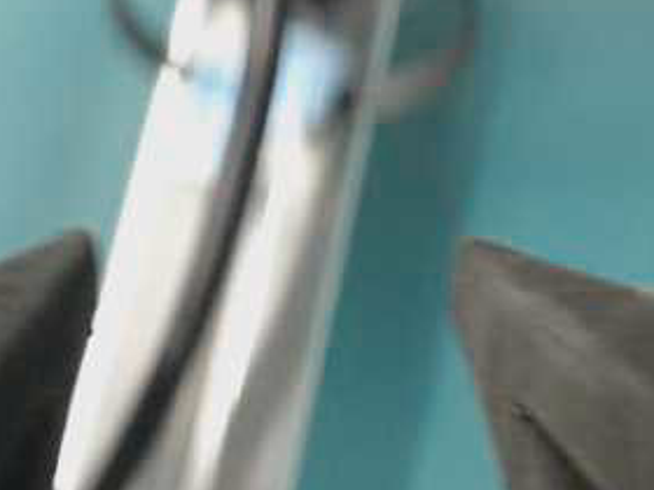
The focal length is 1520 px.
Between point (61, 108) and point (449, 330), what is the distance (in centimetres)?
6.8

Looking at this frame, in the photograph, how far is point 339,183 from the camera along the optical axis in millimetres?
215

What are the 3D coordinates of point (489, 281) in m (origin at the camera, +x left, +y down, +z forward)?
(-0.014, 0.003, 0.137)

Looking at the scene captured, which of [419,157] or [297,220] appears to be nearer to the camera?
[297,220]

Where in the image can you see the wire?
(202, 267)

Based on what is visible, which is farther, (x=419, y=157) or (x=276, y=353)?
(x=419, y=157)

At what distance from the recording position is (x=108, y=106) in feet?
0.761

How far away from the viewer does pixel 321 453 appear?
0.222m

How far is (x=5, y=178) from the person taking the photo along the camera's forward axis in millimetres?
225

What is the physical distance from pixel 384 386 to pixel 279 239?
0.030 m

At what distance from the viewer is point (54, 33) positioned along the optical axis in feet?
0.767

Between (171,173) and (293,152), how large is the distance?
0.71 inches

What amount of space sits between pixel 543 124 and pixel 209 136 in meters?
0.067

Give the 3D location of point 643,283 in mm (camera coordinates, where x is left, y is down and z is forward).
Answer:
(-49, 6, 241)

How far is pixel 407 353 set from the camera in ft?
0.752

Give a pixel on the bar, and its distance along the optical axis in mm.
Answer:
(202, 409), 207 mm

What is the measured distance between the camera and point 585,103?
0.816ft

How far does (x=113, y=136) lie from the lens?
230mm
